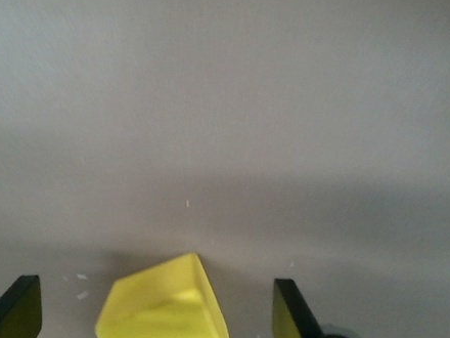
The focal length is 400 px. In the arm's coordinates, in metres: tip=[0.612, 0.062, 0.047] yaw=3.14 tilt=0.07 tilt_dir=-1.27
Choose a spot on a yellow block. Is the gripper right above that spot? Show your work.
Yellow block: pixel (162, 334)
Going straight down, the gripper lands at: (168, 249)
Offset right in the picture ~ -0.001 m
Offset up in the picture ~ -0.026 m
Picture right, in the arm's axes = (cos(yaw), sin(yaw)) = (cos(3.14), sin(3.14)) = (-1.000, 0.002)
Picture up, in the arm's axes = (-sin(yaw), cos(yaw)) = (-0.002, -1.000)
Move = offset right * picture right + offset up * picture up = -0.001 * (-1.000, 0.002) + (-0.026) * (-0.002, -1.000) = (0.001, 0.026) m
New position = tip + move = (0.612, 0.062) + (0.001, 0.026) = (0.613, 0.088) m
Distance to move = sqrt(0.001**2 + 0.026**2) = 0.026 m
Lined up (within 0.02 m)? 0.026 >= 0.02, so no
